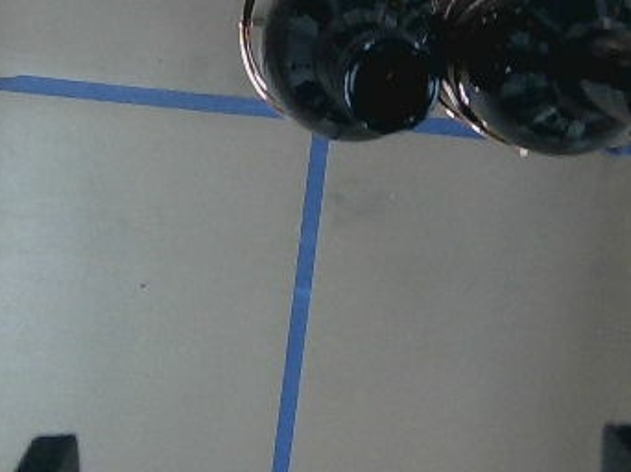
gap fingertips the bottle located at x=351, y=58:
10.8 cm
